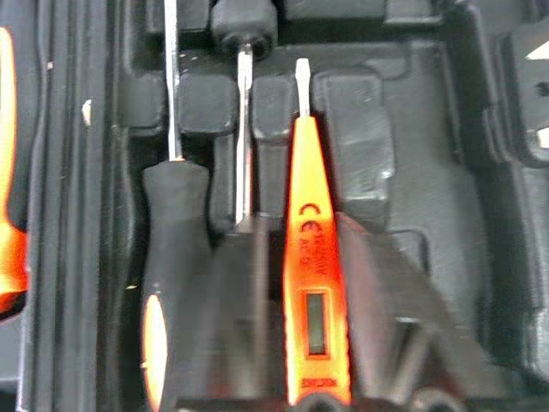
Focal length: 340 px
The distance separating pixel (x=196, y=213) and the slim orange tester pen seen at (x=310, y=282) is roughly 4 centimetres.
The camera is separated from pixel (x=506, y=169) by 11 centimetres.
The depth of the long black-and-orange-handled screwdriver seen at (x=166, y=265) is 10 centimetres.
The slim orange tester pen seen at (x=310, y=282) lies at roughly 9 centimetres from the camera.
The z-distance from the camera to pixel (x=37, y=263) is 10 centimetres.
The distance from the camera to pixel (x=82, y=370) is 9 centimetres.
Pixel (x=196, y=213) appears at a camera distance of 11 centimetres.
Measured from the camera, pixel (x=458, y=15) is 12 centimetres away.
